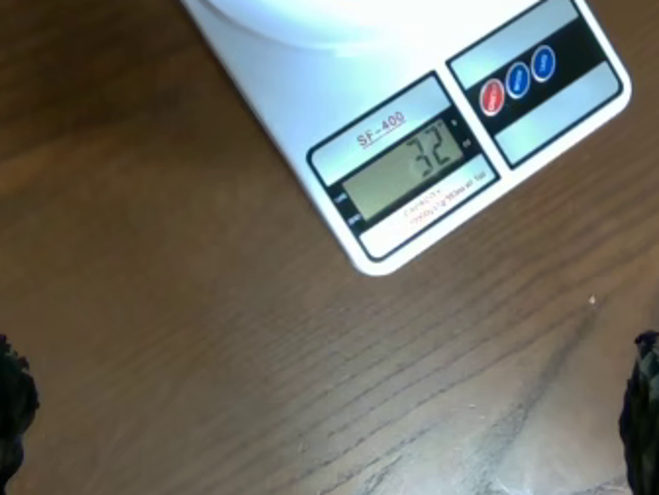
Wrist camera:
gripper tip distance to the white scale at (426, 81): 0.195 meters
